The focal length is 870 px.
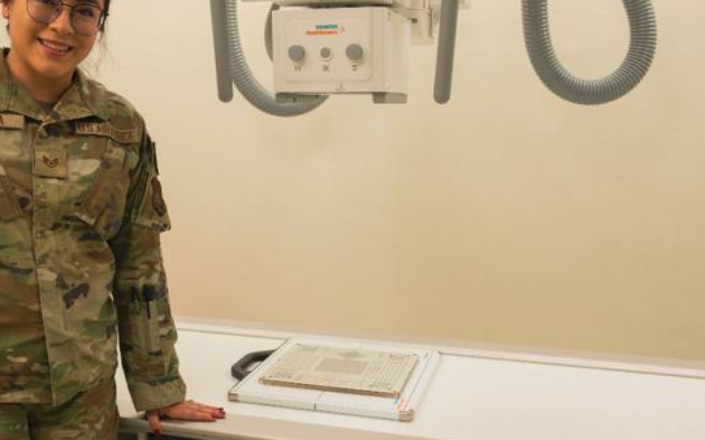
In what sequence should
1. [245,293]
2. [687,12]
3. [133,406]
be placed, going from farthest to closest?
[245,293] > [687,12] > [133,406]

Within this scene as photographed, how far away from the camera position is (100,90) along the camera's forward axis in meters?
1.46

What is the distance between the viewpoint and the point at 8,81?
1362 mm

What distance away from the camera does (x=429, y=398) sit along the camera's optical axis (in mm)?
1648

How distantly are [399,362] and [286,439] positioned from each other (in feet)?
1.40

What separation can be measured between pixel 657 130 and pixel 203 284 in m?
1.59

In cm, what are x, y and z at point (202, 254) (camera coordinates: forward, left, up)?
(308, 54, -12)

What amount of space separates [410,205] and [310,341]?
97 centimetres

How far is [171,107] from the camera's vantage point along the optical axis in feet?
9.91

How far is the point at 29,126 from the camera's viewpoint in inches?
53.4

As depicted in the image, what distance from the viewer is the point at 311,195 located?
293 cm

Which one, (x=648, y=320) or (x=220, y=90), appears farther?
(x=648, y=320)

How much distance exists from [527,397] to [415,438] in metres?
0.33

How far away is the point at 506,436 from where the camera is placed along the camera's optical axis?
1.47 metres

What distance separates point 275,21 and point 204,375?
728mm

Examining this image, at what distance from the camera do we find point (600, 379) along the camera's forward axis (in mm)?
1794

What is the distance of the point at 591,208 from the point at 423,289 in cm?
58

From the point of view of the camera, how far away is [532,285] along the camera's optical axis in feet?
9.14

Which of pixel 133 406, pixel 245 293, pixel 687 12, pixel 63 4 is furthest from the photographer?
pixel 245 293

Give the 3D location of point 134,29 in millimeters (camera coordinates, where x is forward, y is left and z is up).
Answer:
(3012, 776, 679)

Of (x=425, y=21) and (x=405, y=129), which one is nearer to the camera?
(x=425, y=21)

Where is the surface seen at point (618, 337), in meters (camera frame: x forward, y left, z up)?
(2.75, -0.80, -0.36)
